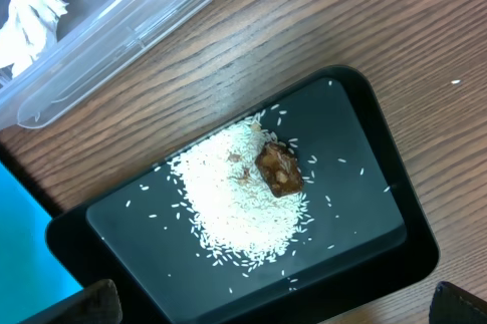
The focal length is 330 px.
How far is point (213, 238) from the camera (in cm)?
29.4
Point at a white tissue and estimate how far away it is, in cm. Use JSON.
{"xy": [25, 38], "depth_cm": 21.4}
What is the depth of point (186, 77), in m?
0.251
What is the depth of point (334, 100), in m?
0.254
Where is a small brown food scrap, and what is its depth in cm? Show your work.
Pixel: (277, 165)
Opposite edges: (266, 144), (292, 192)
Size in pixels = √((292 - 266)² + (192 - 144)²) = 55 px
Real size ≈ 4.3 cm
Depth = focal length × real size / size in pixels = 330 × 4.3 / 55 = 25.8 cm
